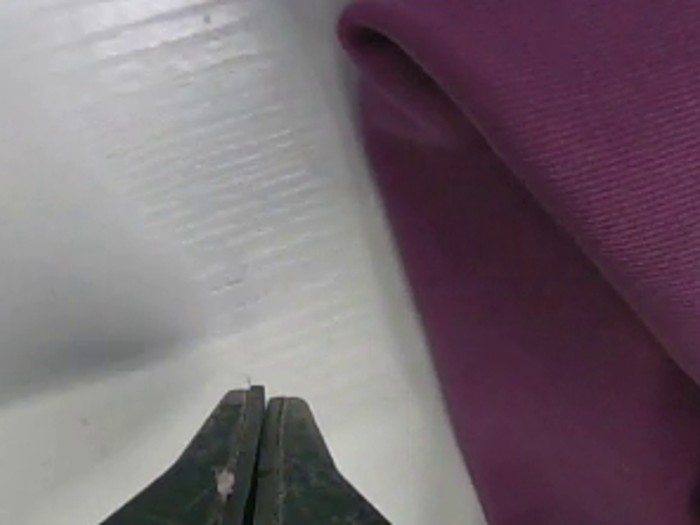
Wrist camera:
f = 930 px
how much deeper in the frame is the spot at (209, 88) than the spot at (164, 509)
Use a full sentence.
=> The front-to-back separation from the spot at (164, 509) back to the spot at (209, 88) is 0.042 metres.
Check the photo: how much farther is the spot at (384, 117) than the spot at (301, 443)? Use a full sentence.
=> Depth-wise, the spot at (384, 117) exceeds the spot at (301, 443) by 0.028 metres.
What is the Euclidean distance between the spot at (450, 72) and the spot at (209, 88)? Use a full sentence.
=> Taking depth into account, the spot at (450, 72) and the spot at (209, 88) are 0.040 metres apart.
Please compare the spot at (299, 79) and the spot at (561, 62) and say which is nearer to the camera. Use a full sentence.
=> Of the spot at (299, 79) and the spot at (561, 62), the camera is closer to the spot at (561, 62).
